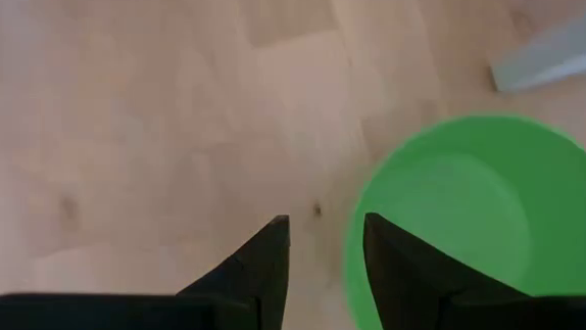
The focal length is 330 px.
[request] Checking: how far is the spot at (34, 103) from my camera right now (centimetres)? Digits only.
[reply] 19.2
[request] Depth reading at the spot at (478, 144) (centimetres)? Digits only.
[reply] 17.6
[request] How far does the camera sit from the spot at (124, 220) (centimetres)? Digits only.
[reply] 19.0
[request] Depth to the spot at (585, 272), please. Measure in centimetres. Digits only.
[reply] 16.1
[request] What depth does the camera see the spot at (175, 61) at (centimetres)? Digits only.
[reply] 19.4
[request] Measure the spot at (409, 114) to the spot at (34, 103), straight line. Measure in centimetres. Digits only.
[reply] 22.1
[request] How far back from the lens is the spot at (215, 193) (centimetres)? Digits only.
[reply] 19.1
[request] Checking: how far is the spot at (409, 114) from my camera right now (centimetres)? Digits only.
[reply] 19.5
